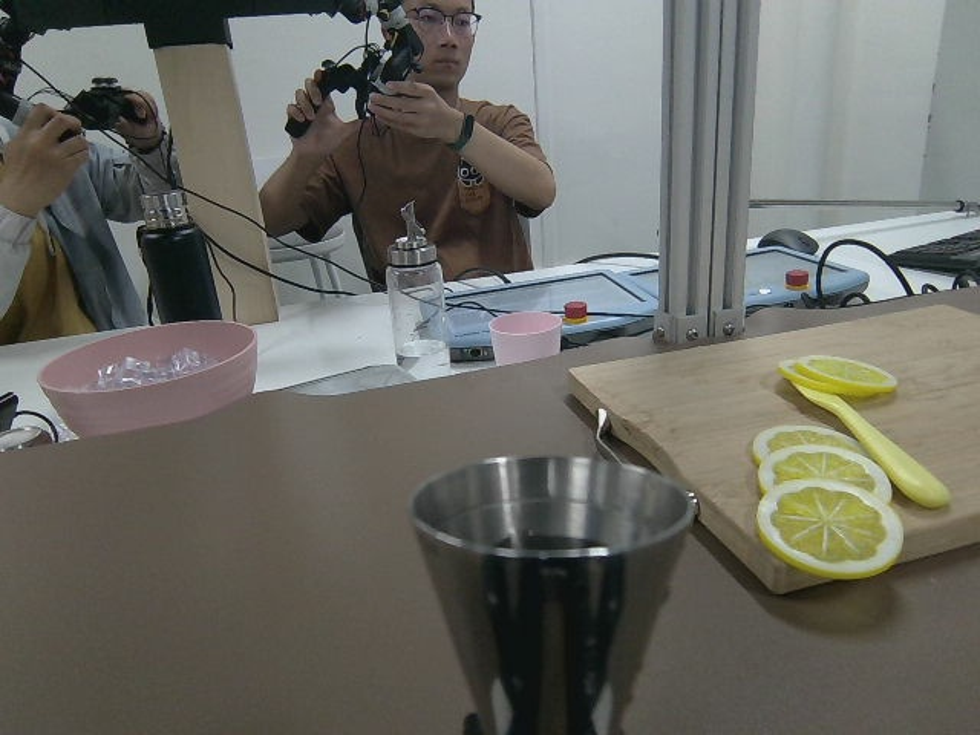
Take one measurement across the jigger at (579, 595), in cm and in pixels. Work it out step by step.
Real size ≈ 4.7 cm
Edges: (437, 595), (663, 595)
Size in the image = 663 - 437 = 226 px
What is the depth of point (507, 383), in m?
0.533
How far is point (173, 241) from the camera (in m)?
0.823
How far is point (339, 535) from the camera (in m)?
0.365
